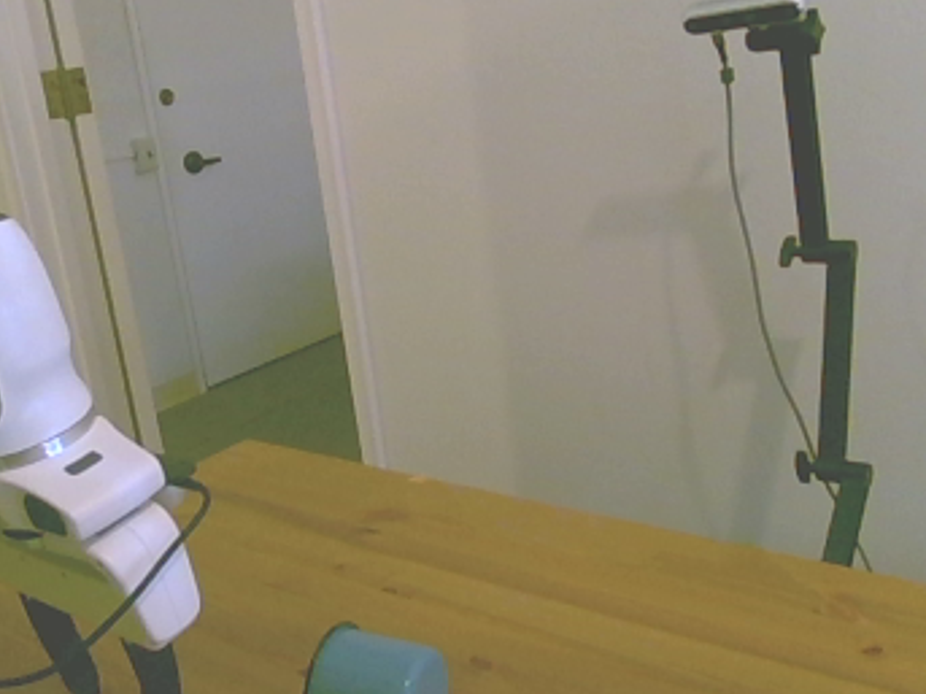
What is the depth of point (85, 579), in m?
0.626
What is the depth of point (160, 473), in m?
0.609
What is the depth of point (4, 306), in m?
0.574
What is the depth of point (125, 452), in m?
0.616
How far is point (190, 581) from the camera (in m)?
0.614
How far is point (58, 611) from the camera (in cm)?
70.7
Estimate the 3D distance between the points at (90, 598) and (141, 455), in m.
0.094
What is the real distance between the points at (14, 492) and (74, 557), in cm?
6.1
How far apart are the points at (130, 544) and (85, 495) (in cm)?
3.7
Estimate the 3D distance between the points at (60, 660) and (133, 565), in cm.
17.8
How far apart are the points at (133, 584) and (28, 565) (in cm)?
12.0
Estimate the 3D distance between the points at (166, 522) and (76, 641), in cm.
17.5
